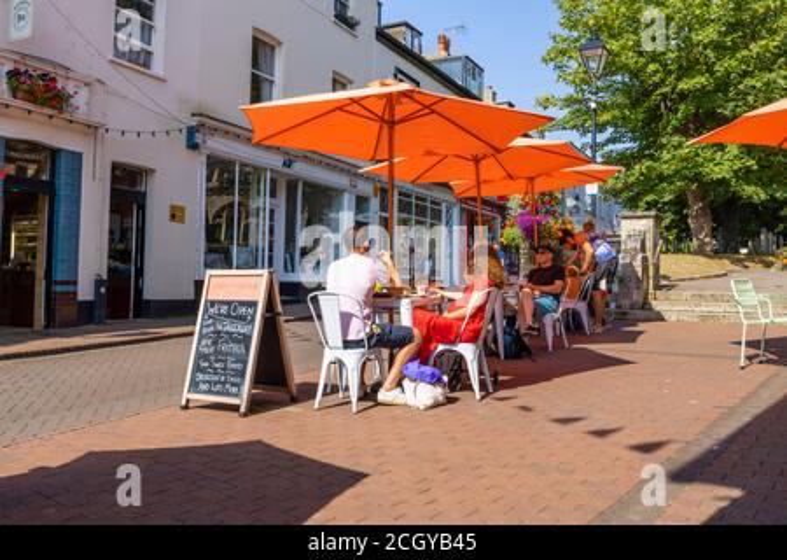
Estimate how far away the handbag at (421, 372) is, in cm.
619.1
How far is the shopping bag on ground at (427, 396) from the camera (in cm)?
609.4
